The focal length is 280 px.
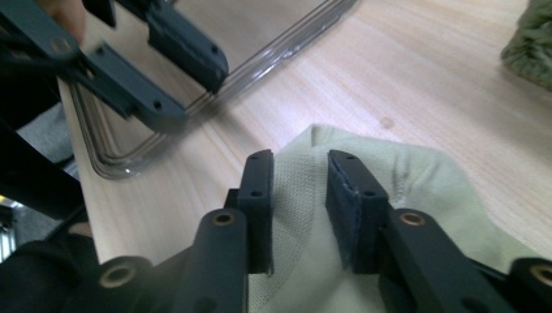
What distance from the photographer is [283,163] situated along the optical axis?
10.2 centimetres

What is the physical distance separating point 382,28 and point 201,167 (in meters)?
0.122

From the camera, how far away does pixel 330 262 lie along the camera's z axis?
8.7cm

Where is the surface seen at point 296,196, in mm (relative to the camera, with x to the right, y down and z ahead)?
(7, 14, 96)

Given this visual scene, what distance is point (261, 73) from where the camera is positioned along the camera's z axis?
164mm

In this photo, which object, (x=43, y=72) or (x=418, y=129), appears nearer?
(x=43, y=72)

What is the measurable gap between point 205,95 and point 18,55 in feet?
0.281

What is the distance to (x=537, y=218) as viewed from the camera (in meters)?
0.094

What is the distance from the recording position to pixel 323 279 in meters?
0.086

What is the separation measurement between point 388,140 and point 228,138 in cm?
8.0

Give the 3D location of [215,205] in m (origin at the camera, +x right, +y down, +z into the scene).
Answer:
(-0.029, 0.024, 0.136)

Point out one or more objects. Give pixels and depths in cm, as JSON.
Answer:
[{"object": "pale green cloth", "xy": [425, 188], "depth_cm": 8.6}]

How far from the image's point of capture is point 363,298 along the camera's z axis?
0.272ft

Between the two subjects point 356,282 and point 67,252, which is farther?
point 67,252

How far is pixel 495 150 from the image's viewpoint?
0.350 feet

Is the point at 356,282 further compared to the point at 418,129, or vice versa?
the point at 418,129

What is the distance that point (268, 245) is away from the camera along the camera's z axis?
0.233 ft

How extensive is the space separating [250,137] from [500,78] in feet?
0.373
